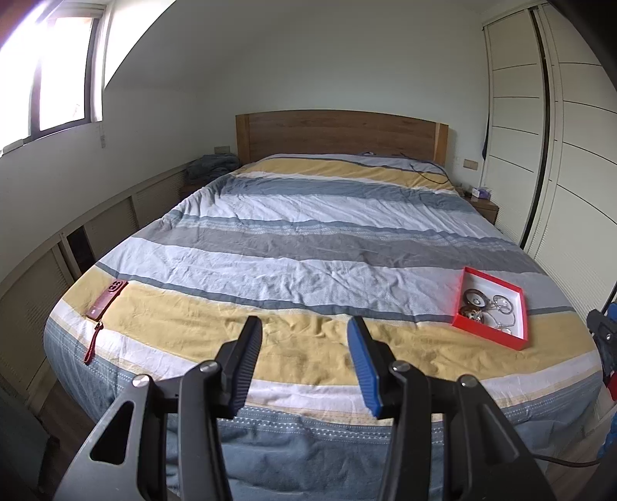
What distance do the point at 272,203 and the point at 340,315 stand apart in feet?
2.367

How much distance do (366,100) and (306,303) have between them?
1.869 m

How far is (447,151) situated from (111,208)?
2702 mm

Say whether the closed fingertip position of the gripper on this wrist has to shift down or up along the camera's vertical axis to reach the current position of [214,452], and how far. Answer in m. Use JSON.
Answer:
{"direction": "down", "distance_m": 0.017}

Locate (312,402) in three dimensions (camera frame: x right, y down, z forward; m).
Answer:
(0.012, 0.218, 0.314)

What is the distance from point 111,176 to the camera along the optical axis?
3.483 feet

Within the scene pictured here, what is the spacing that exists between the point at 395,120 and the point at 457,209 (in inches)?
40.62

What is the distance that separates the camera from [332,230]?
2.630 ft

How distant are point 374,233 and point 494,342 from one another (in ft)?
1.745

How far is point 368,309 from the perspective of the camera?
0.493m

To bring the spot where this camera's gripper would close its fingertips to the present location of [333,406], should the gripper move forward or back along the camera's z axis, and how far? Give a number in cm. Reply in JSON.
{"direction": "forward", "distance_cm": 17.5}

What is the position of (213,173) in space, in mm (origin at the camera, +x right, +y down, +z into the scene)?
(-782, -734, 1816)

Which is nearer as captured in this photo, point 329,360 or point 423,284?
point 329,360

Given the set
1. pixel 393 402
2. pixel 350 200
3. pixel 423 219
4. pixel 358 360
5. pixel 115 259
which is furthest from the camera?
pixel 350 200

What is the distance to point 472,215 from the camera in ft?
3.338

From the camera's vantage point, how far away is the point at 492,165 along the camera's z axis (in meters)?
1.553

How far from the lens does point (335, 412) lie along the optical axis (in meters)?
0.295

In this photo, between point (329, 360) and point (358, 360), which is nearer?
point (358, 360)

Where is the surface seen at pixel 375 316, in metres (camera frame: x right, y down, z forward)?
(0.149, 0.121, 0.476)

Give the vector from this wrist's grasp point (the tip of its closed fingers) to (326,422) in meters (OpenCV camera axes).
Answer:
(0.031, 0.199, 0.149)

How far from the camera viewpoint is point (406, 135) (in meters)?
1.667

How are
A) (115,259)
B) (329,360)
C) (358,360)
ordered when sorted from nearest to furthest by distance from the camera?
1. (358,360)
2. (329,360)
3. (115,259)

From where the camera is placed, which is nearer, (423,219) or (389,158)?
(423,219)

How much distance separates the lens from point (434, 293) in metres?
0.528

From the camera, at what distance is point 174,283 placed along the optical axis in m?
0.548

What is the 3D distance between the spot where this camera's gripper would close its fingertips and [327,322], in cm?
34.8

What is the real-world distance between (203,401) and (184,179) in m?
2.213
